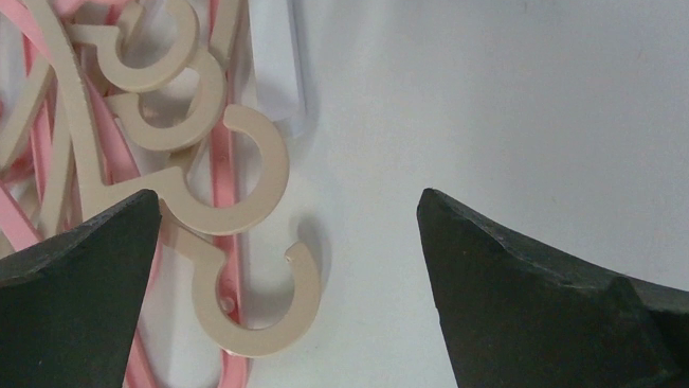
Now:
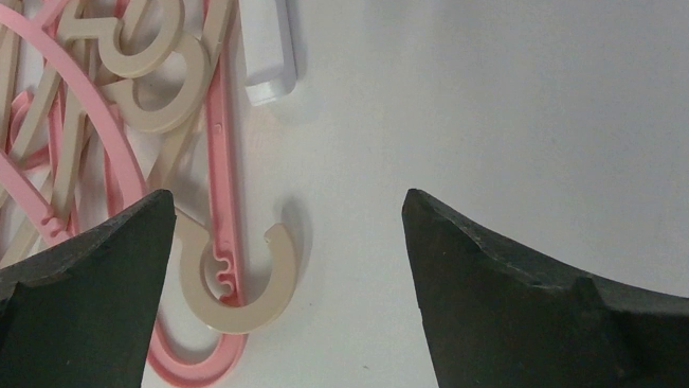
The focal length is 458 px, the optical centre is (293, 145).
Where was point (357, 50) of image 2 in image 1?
[369, 84]
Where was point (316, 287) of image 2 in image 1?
[331, 311]
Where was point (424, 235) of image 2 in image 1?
on the gripper
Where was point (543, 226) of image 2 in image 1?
hidden
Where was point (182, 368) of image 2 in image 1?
out of view
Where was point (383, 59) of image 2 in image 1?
[394, 95]
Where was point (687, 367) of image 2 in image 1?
on the gripper
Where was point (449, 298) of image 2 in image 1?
on the gripper
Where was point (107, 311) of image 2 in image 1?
on the gripper
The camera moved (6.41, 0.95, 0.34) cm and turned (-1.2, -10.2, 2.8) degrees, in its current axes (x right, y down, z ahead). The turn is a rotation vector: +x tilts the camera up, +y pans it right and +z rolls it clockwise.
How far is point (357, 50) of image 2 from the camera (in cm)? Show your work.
Same point in image 1: (369, 84)
Lens distortion: small
Corrected for the turn = (369, 84) rotated by (1.2, 10.2, -2.8) degrees = (453, 65)
Shift in x = 453 - 357 = 96 px
Pixels from centre = 453 - 293 = 160 px
Depth = (focal length * move right - pixels from centre * move ahead) / shift = (458 * 6.41 - 160 * 0.34) / 96 = (2935.78 - 54.4) / 96 = 2881.38 / 96 = 30.0 cm
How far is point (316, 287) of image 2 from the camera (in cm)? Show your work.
Same point in image 1: (331, 311)
Lens distortion: small
Corrected for the turn = (331, 311) rotated by (1.2, 10.2, -2.8) degrees = (423, 301)
Shift in x = 423 - 316 = 107 px
Pixels from centre = 423 - 293 = 130 px
Depth = (focal length * move right - pixels from centre * move ahead) / shift = (458 * 6.41 - 130 * 0.34) / 107 = (2935.78 - 44.2) / 107 = 2891.58 / 107 = 27.0 cm
